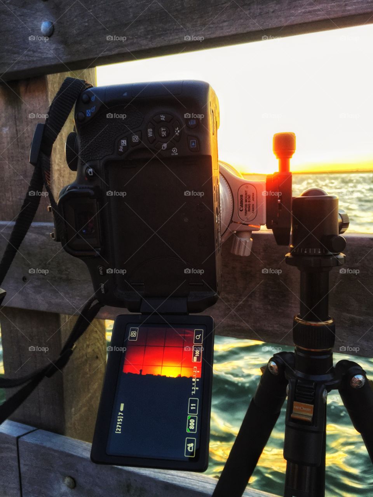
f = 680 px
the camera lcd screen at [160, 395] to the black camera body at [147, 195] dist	11.7 centimetres
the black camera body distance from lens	40.6 centimetres
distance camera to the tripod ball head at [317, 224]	41.1 centimetres
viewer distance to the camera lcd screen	39.2 centimetres
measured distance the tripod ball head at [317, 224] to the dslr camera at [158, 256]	9.8 centimetres
